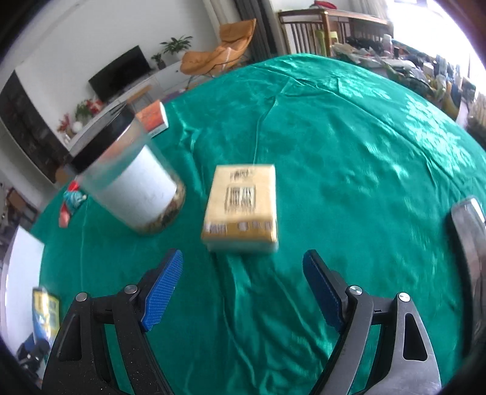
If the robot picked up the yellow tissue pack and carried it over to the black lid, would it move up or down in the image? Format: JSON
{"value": "up"}
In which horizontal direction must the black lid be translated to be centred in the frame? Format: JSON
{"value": "right"}
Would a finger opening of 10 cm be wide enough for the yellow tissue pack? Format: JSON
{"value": true}
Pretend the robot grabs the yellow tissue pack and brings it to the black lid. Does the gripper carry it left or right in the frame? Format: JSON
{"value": "left"}
